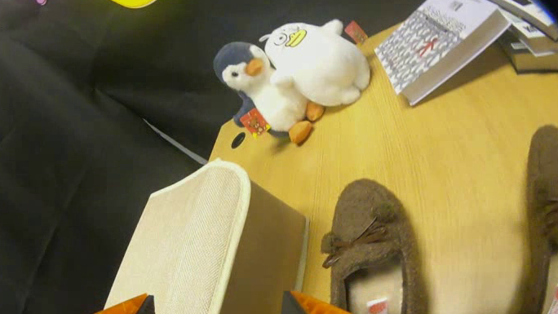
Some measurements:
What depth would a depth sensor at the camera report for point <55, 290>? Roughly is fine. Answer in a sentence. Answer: It's about 0.53 m away.
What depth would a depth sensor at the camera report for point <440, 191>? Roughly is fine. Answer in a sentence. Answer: It's about 0.25 m away.
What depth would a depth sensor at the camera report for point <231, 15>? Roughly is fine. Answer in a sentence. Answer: It's about 0.56 m away.
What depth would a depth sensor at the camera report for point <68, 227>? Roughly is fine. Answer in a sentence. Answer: It's about 0.66 m away.
